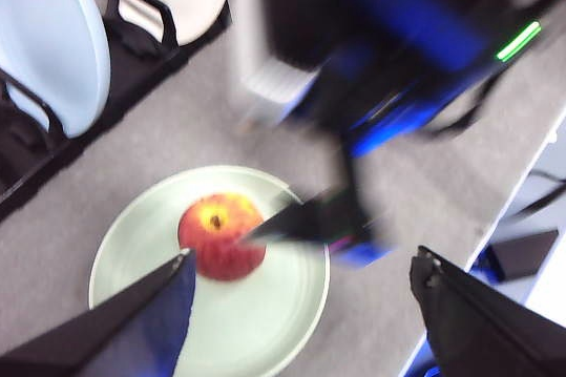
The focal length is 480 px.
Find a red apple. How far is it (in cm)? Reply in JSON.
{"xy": [211, 225], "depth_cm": 37.5}
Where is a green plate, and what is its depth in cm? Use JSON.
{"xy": [251, 323], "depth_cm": 40.0}
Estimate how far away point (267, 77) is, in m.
0.19
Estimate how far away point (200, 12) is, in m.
0.52
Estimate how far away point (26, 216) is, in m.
0.47
